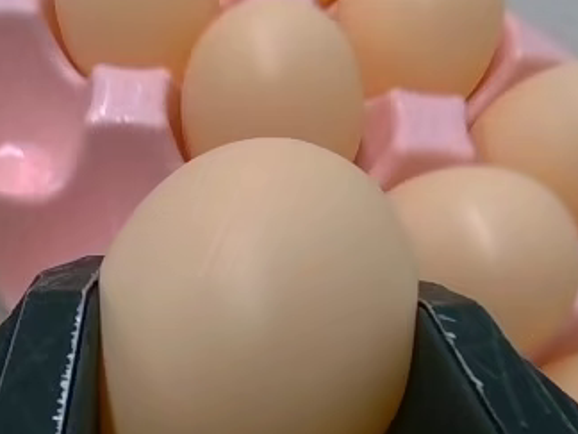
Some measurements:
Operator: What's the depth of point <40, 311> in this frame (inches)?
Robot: 2.9
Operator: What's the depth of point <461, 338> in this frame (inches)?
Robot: 3.1
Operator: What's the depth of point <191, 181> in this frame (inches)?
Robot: 3.3
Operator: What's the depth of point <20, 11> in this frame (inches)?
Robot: 6.4
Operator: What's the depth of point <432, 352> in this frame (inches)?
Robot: 3.1
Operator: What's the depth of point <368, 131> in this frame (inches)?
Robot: 6.4
